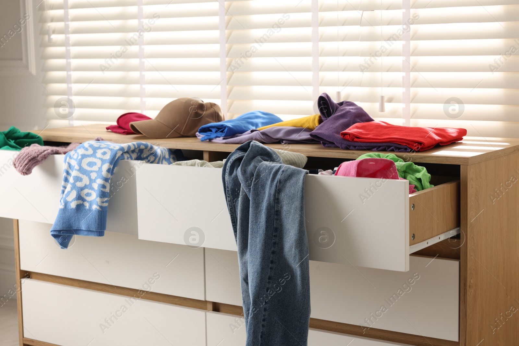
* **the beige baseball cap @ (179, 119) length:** 0.29 metres.
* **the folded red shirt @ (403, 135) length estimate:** 0.34 metres.
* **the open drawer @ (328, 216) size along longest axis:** 0.76 metres.
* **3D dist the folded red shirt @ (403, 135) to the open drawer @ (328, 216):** 0.42 metres.
